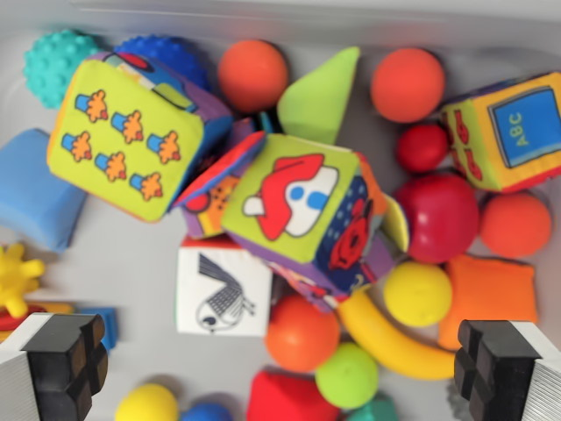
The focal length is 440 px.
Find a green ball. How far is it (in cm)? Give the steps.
Location: (348, 375)
Endpoints: (327, 400), (370, 356)
Apparent size = √((370 − 327)² + (400 − 356)²) = 62 px
Physical size ≈ 5.7 cm
Depth = focal length × physical size ÷ apparent size = 440 × 5.7 ÷ 62 = 40.5 cm
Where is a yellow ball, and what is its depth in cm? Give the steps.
Location: (418, 294)
Endpoints: (383, 294), (451, 294)
Apparent size = 451 − 383 = 68 px
Physical size ≈ 6.0 cm
Depth = focal length × physical size ÷ apparent size = 440 × 6.0 ÷ 68 = 38.8 cm
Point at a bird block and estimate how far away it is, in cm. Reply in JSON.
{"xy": [223, 294], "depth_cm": 36.9}
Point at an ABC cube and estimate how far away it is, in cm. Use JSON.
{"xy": [508, 132], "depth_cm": 34.7}
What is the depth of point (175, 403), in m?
0.454
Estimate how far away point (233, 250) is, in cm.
36.3
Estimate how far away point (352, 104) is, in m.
0.407
